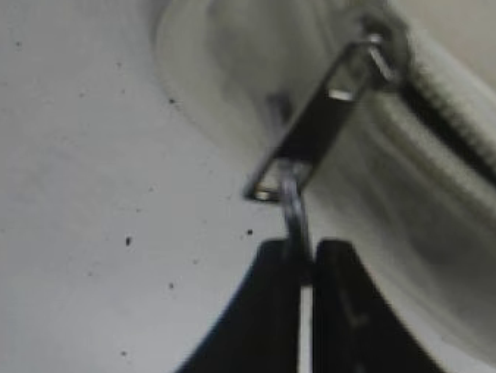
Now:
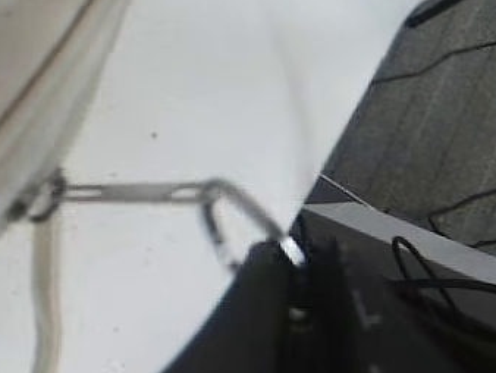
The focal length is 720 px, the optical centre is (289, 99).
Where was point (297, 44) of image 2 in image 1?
out of view
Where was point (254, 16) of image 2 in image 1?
out of view
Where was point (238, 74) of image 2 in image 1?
out of view
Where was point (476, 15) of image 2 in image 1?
out of view
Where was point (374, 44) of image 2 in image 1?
out of view
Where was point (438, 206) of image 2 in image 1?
out of view
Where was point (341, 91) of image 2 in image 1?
out of view
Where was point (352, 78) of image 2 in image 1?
out of view
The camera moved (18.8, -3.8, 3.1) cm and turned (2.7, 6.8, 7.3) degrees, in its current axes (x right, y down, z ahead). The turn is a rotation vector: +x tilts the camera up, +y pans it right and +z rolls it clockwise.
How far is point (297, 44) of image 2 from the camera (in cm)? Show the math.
Match in image 1: out of view, so can't triangulate
Depth by eye ≈ 30.5 cm
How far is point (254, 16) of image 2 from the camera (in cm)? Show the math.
Match in image 1: out of view, so can't triangulate
Depth by eye ≈ 29.9 cm
